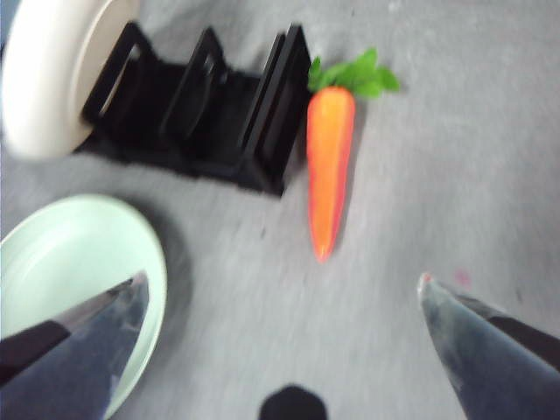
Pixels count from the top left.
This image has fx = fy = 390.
1. Range to the carrot seen at (329, 166)?
[1] 599 millimeters
[2] 316 millimeters
2
2. Depth estimate for the spot at pixel (486, 24), please.
[1] 176 millimeters
[2] 87 millimeters
[3] 356 millimeters
3
3. Camera distance of the spot at pixel (147, 81)?
[1] 4177 millimeters
[2] 1914 millimeters
[3] 877 millimeters
[4] 402 millimeters
4
4. Now find how far the green plate seen at (70, 271) is from the cream-white plate seen at (47, 74).
[1] 181 millimeters
[2] 86 millimeters
1
5. I want to know how far the rack seen at (200, 113) is from the carrot seen at (329, 166).
[1] 233 millimeters
[2] 134 millimeters
[3] 704 millimeters
[4] 405 millimeters
2
6. How much more depth does the green plate seen at (70, 271) have than the cream-white plate seen at (47, 74)?
[1] 682 millimeters
[2] 181 millimeters
[3] 94 millimeters
[4] 352 millimeters
3
